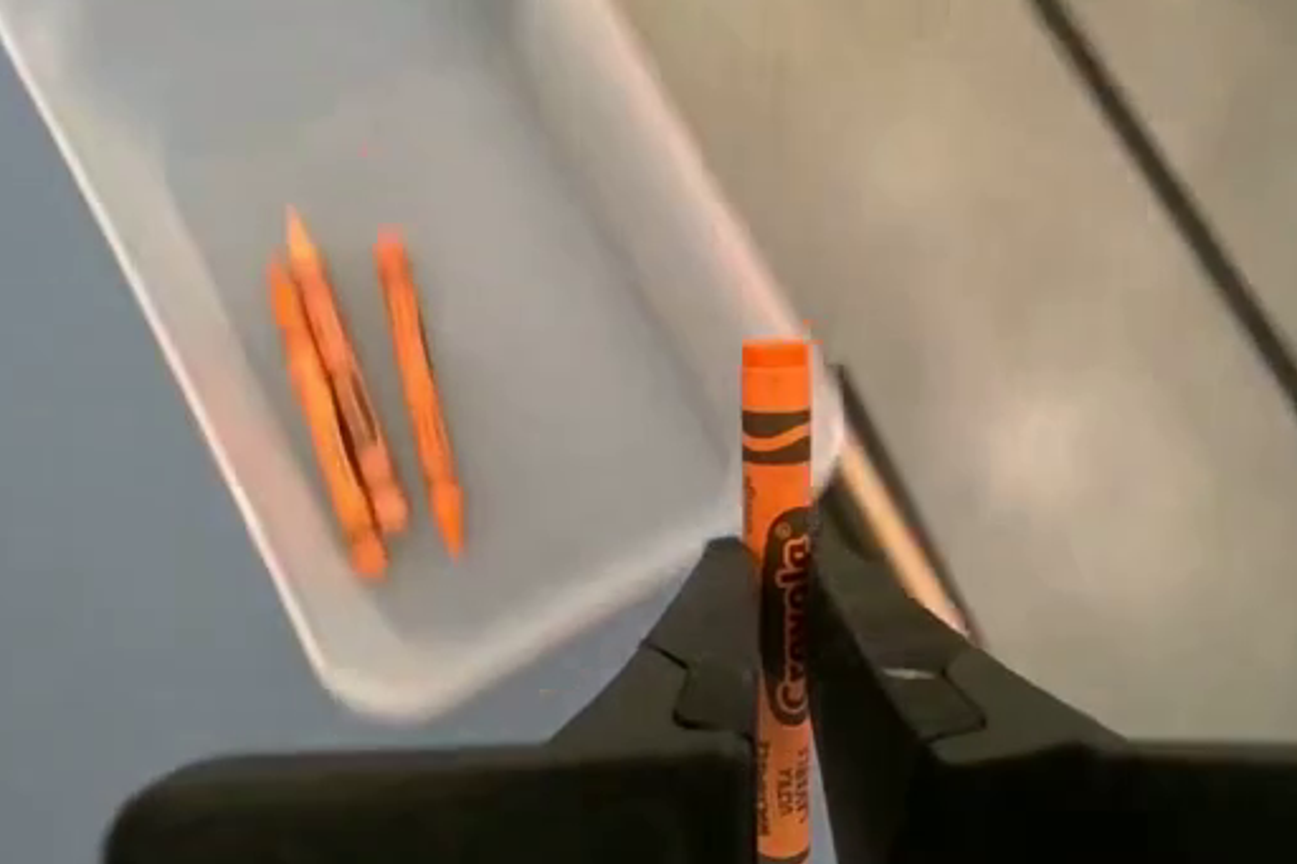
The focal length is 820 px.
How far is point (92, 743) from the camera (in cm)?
20.1
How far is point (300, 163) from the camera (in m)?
0.242
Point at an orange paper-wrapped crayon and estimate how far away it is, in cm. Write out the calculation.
Pixel: (310, 383)
Edge pixels: (271, 269), (375, 576)
Apparent span = sqrt((375 - 271)**2 + (576 - 269)**2) = 324 px
True span ~ 9.2 cm
Depth = focal length * true span / apparent span = 820 * 9.2 / 324 = 23.3 cm
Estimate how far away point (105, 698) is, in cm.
20.4
